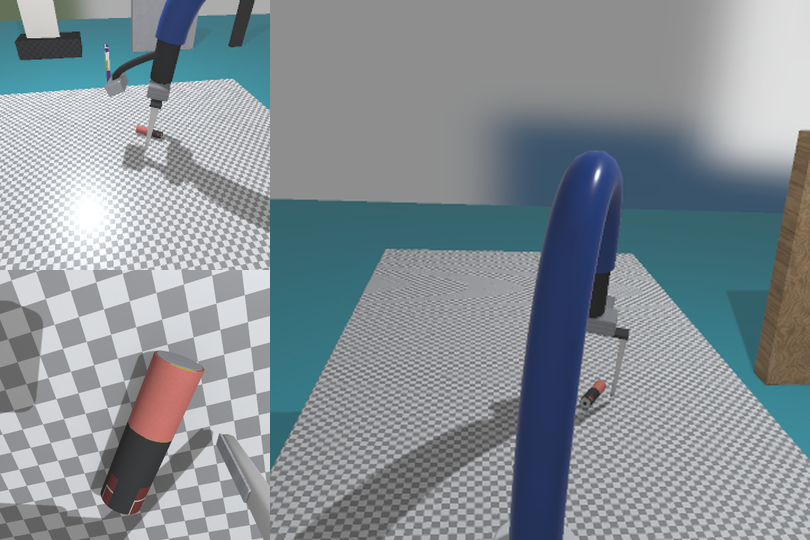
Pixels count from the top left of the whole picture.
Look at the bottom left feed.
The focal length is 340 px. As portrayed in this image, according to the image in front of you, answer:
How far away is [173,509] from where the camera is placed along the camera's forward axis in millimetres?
161

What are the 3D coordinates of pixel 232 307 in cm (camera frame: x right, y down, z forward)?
(3.3, -3.4, 12.4)

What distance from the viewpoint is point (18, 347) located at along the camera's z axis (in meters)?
0.125

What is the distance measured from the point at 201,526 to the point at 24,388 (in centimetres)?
10.5

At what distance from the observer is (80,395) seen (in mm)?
134

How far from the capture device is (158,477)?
153mm

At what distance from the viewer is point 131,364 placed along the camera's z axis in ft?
0.428

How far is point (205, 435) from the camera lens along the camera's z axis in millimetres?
145

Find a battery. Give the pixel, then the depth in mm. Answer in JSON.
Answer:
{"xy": [150, 430], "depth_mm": 122}

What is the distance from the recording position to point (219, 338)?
12.8 cm

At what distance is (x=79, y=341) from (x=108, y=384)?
0.81 inches

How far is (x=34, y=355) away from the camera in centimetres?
12.6

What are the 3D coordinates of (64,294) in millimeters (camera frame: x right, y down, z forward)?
(-25, -39, 118)
